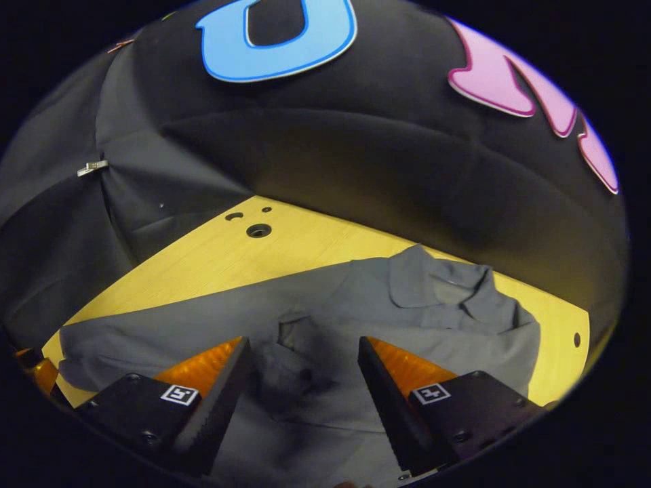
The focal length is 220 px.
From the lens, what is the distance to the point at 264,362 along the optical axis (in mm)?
201

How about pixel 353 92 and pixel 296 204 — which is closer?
pixel 353 92

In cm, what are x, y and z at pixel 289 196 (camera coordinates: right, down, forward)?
(-8.5, -13.3, 51.3)

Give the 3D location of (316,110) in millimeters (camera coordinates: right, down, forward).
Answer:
(-7, -235, 277)

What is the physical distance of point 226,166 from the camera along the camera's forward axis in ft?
1.655

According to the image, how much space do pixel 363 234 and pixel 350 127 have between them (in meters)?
0.244

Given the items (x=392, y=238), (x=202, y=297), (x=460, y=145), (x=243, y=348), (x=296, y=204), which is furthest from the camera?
(x=296, y=204)

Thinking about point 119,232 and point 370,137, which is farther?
point 119,232

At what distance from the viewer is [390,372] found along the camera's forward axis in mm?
91

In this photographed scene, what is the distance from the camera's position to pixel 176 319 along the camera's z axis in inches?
9.23

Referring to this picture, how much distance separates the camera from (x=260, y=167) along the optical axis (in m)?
0.458

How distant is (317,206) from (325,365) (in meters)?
0.387

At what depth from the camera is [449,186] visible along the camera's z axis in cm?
29.0

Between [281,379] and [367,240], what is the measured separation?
0.327 metres

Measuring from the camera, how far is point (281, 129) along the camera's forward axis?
1.106 ft

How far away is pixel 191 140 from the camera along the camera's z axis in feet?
1.431

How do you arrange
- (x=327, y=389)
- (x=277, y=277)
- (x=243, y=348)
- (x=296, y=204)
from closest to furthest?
(x=243, y=348)
(x=327, y=389)
(x=277, y=277)
(x=296, y=204)

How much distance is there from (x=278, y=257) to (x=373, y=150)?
262 millimetres

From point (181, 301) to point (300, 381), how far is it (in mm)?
218

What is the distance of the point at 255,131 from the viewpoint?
36.3 cm

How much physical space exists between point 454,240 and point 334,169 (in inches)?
10.83

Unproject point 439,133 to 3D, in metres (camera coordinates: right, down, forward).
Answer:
(0.158, -0.168, 0.229)

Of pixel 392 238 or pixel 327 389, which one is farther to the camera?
pixel 392 238
